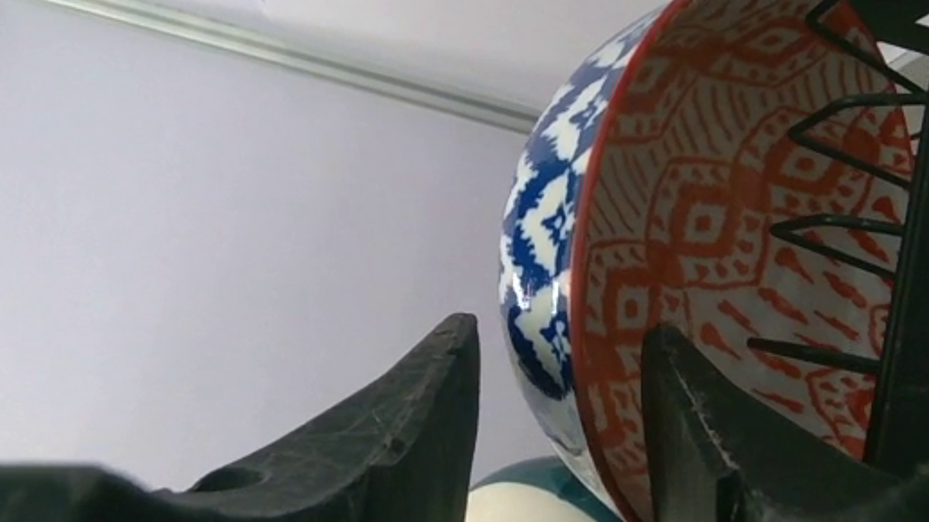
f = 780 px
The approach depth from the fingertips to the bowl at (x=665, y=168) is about thirty-eight millimetres.
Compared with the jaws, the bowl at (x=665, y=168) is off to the right.
